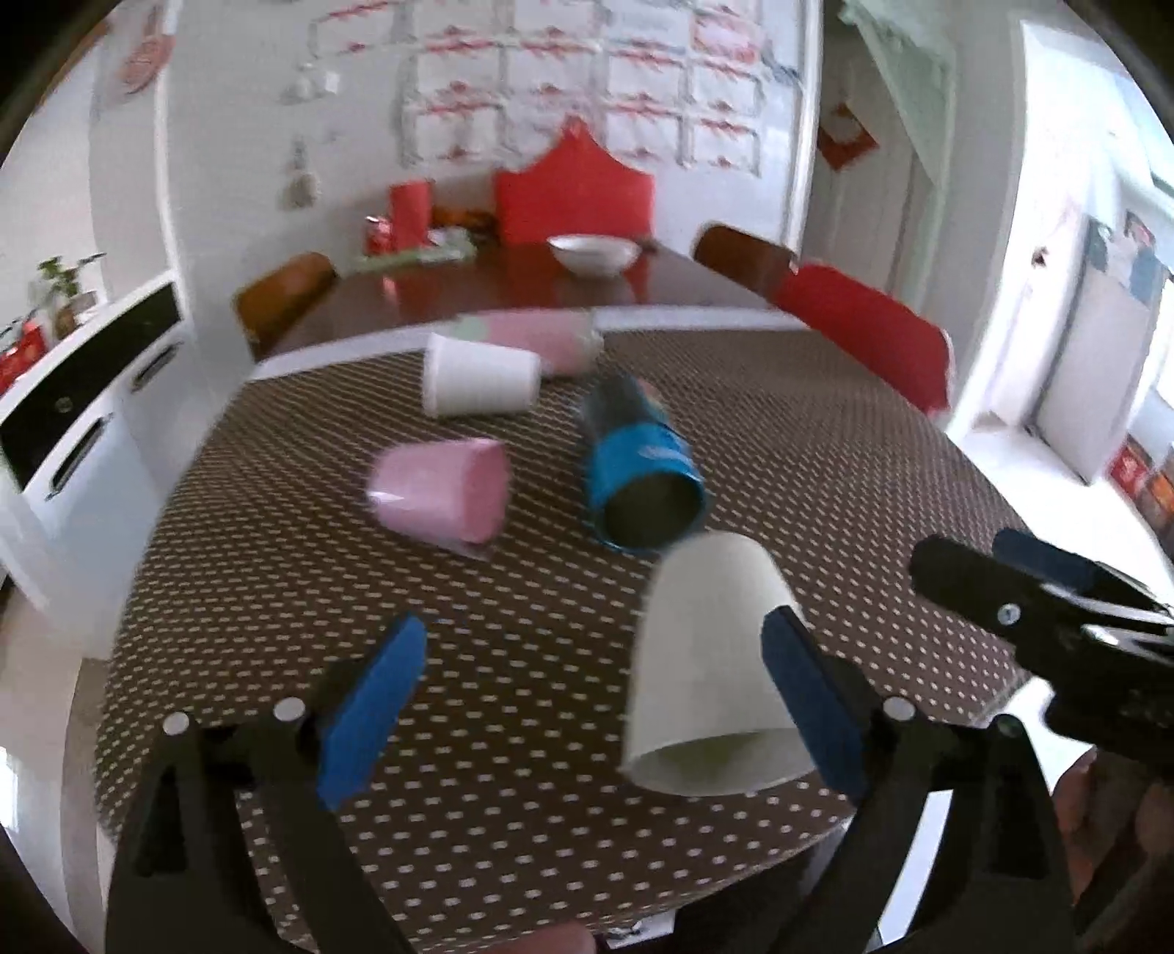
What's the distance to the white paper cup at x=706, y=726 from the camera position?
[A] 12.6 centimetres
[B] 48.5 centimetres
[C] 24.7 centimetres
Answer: A
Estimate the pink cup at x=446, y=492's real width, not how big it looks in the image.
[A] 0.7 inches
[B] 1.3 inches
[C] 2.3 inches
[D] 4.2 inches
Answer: C
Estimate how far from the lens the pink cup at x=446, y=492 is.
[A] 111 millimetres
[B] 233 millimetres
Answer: B
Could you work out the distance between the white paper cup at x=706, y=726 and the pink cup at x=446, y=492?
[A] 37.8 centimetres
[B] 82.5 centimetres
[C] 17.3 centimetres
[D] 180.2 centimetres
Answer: C
